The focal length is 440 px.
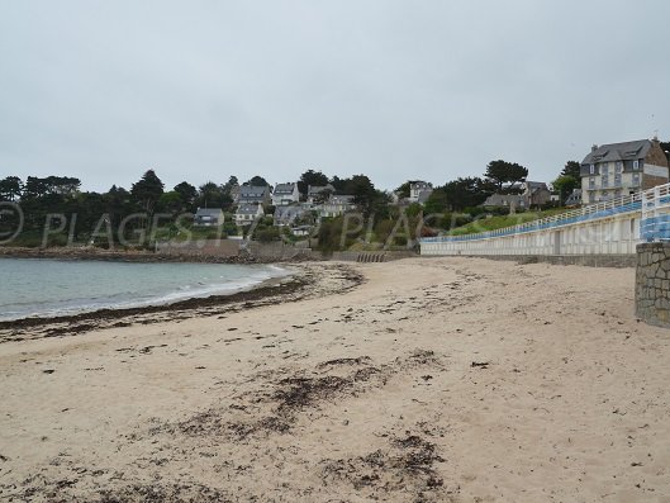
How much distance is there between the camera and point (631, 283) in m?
12.1

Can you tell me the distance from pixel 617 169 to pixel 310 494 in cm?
6772

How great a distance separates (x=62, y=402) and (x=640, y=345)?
8.83m

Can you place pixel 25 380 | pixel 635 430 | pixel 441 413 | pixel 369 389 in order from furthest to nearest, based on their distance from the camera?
pixel 25 380
pixel 369 389
pixel 441 413
pixel 635 430

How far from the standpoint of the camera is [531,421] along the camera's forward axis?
16.4 feet

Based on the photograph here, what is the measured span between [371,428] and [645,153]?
65385 millimetres

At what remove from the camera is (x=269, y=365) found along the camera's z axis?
797cm

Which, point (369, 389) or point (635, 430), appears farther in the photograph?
point (369, 389)

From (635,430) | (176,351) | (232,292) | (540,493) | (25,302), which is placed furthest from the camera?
(232,292)

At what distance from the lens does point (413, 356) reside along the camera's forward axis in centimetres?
776

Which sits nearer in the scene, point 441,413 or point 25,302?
point 441,413

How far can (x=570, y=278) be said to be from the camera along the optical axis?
1556 centimetres

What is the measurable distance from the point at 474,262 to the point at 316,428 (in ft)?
110

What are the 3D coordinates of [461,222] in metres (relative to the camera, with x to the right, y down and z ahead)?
(20.55, -4.70, 72.04)

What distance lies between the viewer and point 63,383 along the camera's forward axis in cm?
772

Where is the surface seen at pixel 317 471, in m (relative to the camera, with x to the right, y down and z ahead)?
(-0.17, 2.13, 4.30)

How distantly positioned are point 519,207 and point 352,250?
3187 cm

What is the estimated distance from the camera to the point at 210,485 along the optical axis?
412 cm

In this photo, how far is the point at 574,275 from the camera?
53.5ft

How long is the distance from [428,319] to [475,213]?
67.9 meters

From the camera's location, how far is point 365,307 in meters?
14.4

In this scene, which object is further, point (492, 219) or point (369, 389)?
point (492, 219)

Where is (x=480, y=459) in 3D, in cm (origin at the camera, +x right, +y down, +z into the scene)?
(143, 204, 436)
